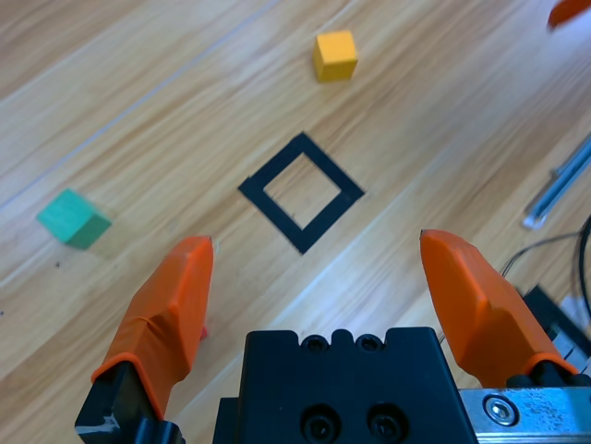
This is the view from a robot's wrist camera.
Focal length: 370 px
To grasp the yellow cube @ (335, 55), what opening width is needed (inches)? Leave out the unit.
=> 1.8
To grasp the small matte teal-green cube @ (70, 217), what opening width is needed (inches)? Leave out the unit.
=> 2.1
How far does the camera sit from the small matte teal-green cube @ (70, 217) (inches)? Leave out the unit.
=> 13.4
Tell me how far it is between the yellow cube @ (335, 55) and the small matte teal-green cube @ (70, 217). I need it in inches. Leave out the unit.
=> 12.7
